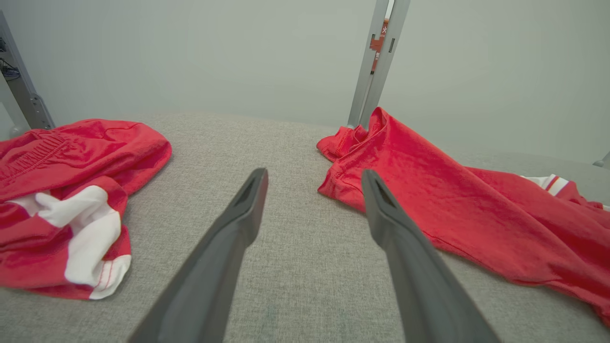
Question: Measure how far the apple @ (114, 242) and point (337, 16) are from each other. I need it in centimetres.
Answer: I'd need a view that shows the apple, and this one doesn't.

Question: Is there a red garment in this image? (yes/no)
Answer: yes

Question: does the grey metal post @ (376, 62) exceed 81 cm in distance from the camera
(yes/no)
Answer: no

